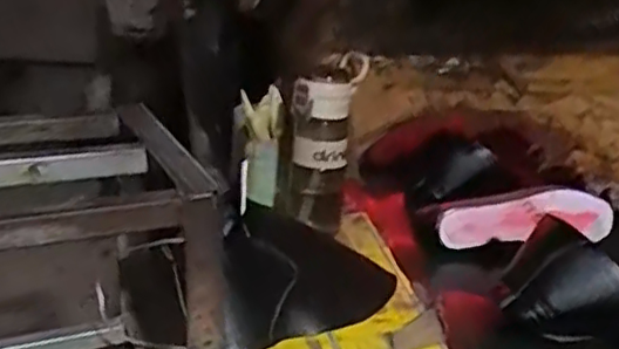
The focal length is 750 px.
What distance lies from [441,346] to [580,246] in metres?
0.189

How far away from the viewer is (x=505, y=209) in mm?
1025

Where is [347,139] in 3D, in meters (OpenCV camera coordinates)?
(0.050, -0.046, 0.993)

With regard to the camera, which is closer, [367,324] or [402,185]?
[367,324]

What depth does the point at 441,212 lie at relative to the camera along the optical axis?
105.7 cm

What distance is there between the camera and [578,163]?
1080mm

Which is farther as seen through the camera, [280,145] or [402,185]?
[402,185]

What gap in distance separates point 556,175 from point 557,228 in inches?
11.17

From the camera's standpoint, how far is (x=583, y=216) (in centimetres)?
101.0

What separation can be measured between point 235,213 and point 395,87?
0.353 meters

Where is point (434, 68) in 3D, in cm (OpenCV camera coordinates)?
(16.8, -14.2, 101.2)

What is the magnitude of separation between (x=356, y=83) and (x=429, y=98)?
12.8 centimetres

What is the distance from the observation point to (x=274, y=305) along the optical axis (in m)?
0.735

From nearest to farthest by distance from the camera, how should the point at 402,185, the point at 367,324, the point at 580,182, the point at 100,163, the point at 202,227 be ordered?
1. the point at 202,227
2. the point at 100,163
3. the point at 367,324
4. the point at 580,182
5. the point at 402,185

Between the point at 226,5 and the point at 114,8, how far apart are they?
1.666 m

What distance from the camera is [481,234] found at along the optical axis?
1028 millimetres

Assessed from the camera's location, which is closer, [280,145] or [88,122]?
[88,122]

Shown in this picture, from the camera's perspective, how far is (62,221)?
450 millimetres

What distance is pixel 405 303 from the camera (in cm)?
82.8

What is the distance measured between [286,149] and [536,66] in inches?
13.83

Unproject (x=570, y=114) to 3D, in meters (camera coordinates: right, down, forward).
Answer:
(0.365, -0.084, 1.051)

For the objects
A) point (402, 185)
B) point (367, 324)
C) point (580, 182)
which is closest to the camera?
point (367, 324)

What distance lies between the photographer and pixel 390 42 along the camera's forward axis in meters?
0.998
